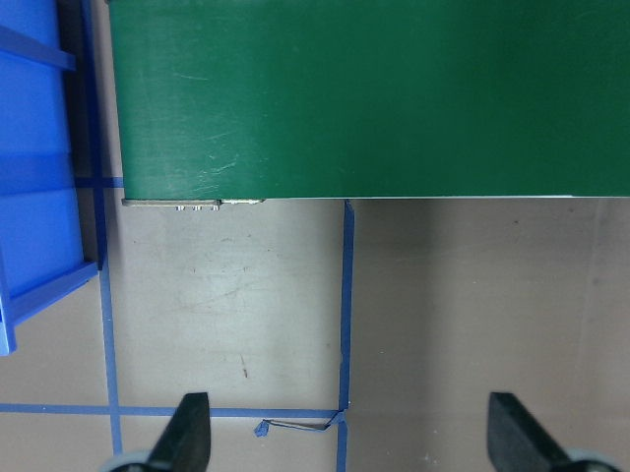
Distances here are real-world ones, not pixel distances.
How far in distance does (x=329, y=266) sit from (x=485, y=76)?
0.707ft

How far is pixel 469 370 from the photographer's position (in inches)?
18.35

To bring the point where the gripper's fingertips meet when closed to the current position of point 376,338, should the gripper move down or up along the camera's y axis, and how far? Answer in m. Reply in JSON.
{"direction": "down", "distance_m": 0.044}

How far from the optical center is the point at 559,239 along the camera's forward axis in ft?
1.443

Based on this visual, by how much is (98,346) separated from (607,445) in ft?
1.778

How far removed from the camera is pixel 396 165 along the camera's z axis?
1.176ft

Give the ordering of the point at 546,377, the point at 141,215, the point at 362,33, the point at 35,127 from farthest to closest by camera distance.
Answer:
1. the point at 546,377
2. the point at 141,215
3. the point at 35,127
4. the point at 362,33

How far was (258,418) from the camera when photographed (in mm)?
477

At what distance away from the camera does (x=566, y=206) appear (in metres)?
0.434

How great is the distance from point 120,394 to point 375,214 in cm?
32.1

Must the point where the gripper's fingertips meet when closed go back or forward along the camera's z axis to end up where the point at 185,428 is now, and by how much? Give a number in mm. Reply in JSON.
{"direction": "back", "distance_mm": 39}

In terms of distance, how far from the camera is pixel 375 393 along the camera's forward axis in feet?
1.547

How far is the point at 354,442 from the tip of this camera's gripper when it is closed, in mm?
360

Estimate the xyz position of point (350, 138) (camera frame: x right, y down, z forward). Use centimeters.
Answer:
(2.6, -7.8, 35.5)

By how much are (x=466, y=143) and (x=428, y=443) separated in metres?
0.318

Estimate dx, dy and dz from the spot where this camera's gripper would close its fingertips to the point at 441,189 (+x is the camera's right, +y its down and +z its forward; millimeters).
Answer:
(86, -96, 201)

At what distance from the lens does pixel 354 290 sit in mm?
451

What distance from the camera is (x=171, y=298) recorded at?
0.453 metres

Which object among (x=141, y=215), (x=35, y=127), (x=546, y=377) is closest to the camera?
(x=35, y=127)

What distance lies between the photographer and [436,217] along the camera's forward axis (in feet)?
1.433

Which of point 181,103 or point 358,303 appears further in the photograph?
point 358,303

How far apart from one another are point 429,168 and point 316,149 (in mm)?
90

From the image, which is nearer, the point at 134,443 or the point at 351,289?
the point at 351,289

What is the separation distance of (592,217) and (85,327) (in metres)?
0.509

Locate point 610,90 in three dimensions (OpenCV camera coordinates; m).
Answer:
(0.224, -0.113, 0.348)

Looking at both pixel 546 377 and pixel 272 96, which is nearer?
pixel 272 96

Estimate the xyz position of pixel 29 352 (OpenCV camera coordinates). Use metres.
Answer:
(-0.294, 0.117, 0.464)
